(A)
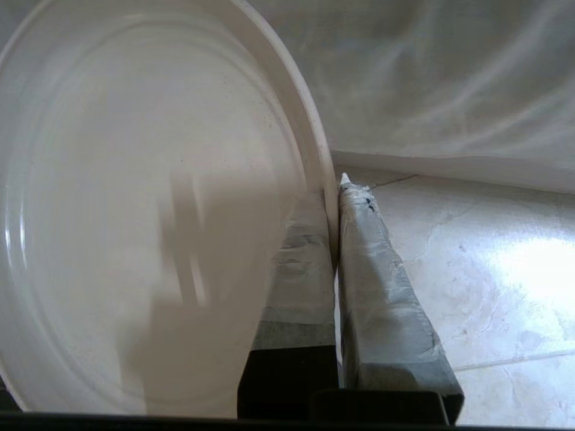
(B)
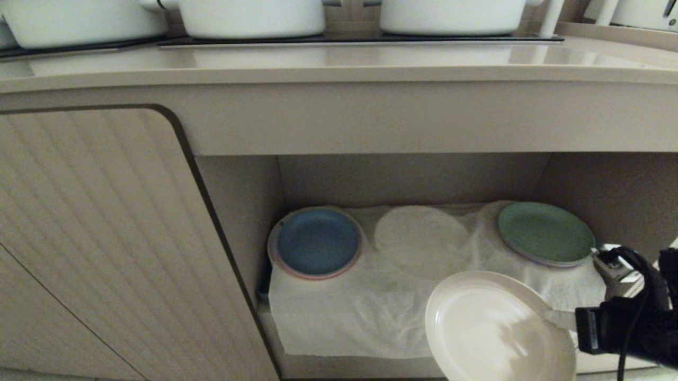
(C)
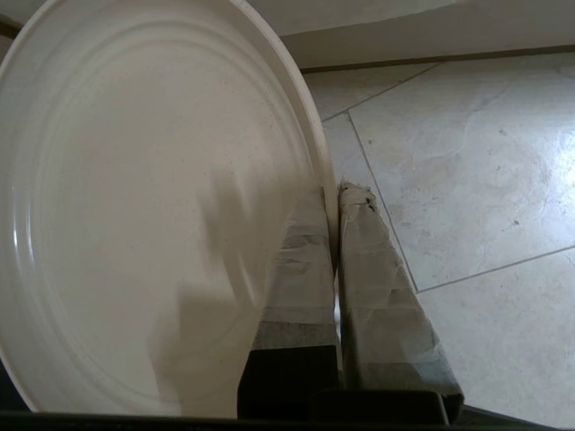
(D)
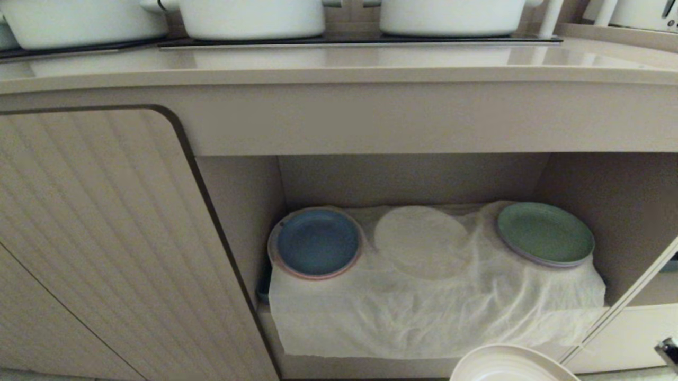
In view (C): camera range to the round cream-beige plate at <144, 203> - 190mm
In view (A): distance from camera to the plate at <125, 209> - 188mm
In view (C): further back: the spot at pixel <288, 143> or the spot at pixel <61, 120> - The spot at pixel <61, 120>
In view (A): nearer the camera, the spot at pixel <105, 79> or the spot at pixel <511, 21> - The spot at pixel <105, 79>
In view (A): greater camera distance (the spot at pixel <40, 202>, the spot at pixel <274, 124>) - The spot at pixel <40, 202>
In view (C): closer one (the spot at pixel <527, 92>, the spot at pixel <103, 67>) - The spot at pixel <103, 67>
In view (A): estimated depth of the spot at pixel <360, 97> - 286mm
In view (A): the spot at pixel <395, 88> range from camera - 265mm
